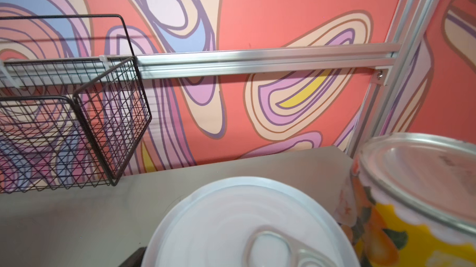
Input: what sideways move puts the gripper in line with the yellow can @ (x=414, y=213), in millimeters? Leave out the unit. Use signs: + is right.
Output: 67
